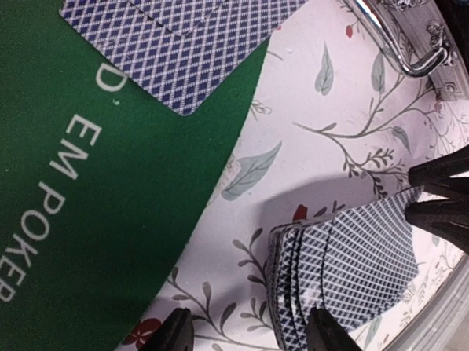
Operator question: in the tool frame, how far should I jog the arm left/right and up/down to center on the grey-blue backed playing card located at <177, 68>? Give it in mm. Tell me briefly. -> You'd move 22 millimeters left and 87 millimeters up.
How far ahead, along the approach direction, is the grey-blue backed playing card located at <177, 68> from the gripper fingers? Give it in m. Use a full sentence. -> The gripper's remaining advance to be level with the grey-blue backed playing card located at <177, 68> is 0.020 meters.
